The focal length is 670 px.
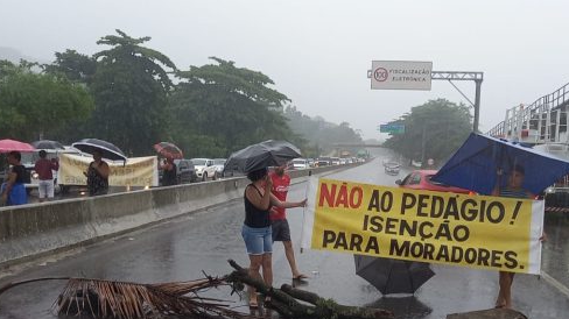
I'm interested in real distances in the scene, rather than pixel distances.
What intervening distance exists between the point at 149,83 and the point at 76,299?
143 feet

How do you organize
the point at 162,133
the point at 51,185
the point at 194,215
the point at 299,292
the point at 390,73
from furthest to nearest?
1. the point at 162,133
2. the point at 390,73
3. the point at 194,215
4. the point at 51,185
5. the point at 299,292

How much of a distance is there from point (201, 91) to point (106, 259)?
56259mm

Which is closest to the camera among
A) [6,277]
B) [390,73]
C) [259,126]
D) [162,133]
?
[6,277]

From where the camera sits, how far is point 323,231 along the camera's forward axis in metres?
8.02

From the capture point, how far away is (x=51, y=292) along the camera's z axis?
832 centimetres

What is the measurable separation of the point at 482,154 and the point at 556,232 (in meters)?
11.5

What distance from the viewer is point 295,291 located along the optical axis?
714 centimetres

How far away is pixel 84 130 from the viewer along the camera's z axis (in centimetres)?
5001

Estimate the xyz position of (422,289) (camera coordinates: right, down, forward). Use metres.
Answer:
(1.91, 1.80, 9.10)

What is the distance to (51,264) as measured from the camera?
1037 centimetres

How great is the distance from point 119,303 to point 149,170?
1997 centimetres

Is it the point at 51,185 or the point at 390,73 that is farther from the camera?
the point at 390,73

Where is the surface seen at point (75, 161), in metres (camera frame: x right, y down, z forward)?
(-8.08, 0.08, 26.37)

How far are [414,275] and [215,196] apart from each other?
15.9 meters

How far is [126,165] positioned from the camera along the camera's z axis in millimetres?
26333

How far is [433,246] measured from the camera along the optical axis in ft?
25.1

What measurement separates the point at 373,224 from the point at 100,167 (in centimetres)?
718

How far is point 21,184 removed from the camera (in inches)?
501

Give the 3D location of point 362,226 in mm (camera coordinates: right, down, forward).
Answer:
(930, 804, 7947)

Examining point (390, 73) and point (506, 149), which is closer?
point (506, 149)

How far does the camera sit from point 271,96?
68.2 m

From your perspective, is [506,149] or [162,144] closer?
[506,149]
